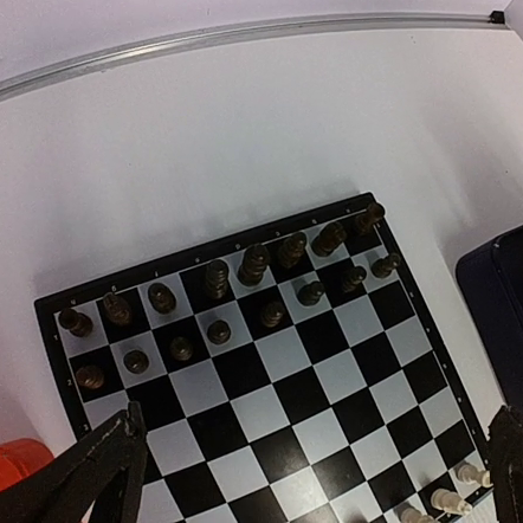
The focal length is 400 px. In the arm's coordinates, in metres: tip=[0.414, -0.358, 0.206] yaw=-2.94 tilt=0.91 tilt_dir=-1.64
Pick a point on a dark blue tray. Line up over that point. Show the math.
Dark blue tray: at (508, 310)
Spot straight below the gripper: (231, 416)
Error right in the image ~ 0.212 m
Error up in the image ~ 0.077 m
Image right, in the arm's axes = (cos(yaw), sin(yaw)) = (cos(-2.94), sin(-2.94)) = (-0.980, -0.200)
Image up, in the arm's axes = (-sin(yaw), cos(yaw)) = (0.200, -0.980)
Move = error right * image right + error up * image up = 0.212 * (-0.980, -0.200) + 0.077 * (0.200, -0.980) = (-0.192, -0.118) m
New position = tip + move = (0.414, -0.358) + (-0.192, -0.118) = (0.222, -0.476) m
Distance to move = sqrt((-0.192)**2 + (-0.118)**2) = 0.225 m
Lined up already (within 0.02 m)? 0.225 >= 0.02, so no
